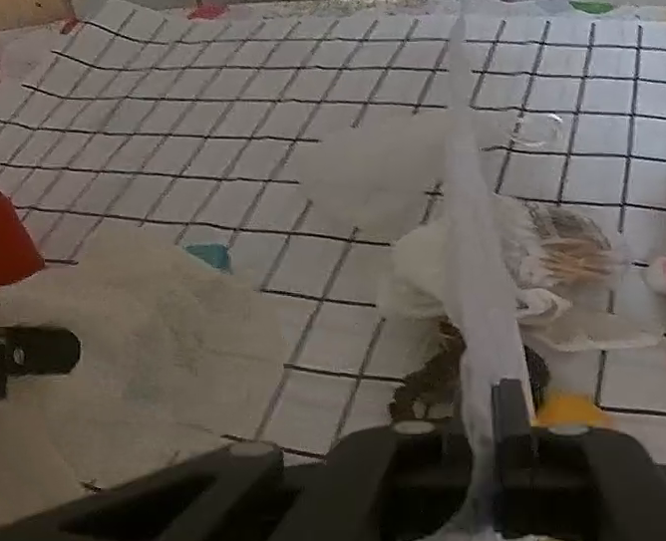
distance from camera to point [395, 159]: 18.4 inches
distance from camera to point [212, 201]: 19.6 inches
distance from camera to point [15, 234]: 17.8 inches
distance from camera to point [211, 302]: 16.3 inches
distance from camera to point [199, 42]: 26.8 inches
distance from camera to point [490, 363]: 4.8 inches
